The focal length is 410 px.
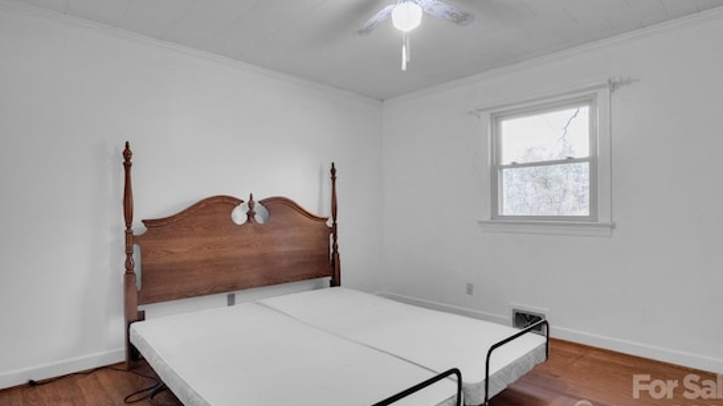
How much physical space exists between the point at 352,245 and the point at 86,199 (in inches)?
99.4

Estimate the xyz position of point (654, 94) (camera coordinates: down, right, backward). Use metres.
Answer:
(-0.76, 2.05, -3.01)

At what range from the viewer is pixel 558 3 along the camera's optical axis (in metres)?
2.61

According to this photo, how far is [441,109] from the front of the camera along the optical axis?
425cm

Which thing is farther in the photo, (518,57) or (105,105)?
(518,57)

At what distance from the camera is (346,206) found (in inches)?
173

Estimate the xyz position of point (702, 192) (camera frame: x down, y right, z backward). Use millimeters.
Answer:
(-67, 2242, -2819)

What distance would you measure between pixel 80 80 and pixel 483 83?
3.26m

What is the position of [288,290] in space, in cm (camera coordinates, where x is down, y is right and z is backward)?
(82, -69, -384)

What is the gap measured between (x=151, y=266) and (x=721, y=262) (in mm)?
3828

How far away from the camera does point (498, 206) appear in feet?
12.7

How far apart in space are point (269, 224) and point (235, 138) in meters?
0.79

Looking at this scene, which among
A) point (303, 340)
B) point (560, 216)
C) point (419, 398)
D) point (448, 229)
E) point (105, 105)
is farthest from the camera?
point (448, 229)

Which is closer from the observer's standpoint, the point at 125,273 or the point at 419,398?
the point at 419,398

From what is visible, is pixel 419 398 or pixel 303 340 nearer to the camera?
pixel 419 398

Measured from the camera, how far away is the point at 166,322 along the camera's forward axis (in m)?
2.70

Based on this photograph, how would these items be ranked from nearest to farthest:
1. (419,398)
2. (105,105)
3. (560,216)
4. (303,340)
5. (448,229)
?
(419,398) → (303,340) → (105,105) → (560,216) → (448,229)

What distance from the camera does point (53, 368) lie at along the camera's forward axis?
2544 mm

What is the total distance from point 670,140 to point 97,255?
13.2 feet

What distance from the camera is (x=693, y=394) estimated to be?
2.46 meters

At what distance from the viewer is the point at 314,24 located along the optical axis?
2.82 meters

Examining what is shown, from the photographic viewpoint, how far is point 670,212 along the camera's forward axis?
294 cm

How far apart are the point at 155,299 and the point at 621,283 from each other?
135 inches
